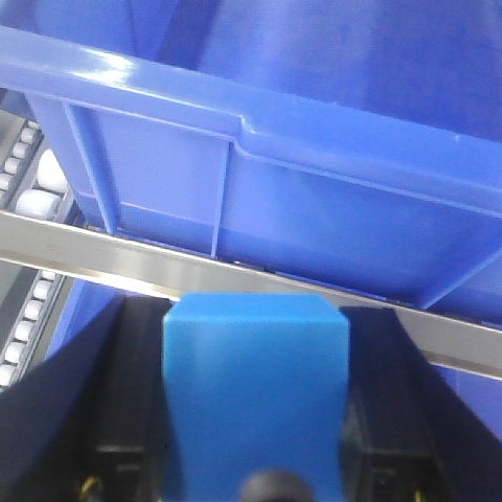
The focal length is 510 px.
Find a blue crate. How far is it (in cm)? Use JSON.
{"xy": [388, 149], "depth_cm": 19.2}
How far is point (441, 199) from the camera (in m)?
0.20
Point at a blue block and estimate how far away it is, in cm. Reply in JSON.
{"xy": [255, 363], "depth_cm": 9.4}
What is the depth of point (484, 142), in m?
0.20
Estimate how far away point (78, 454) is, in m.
0.08
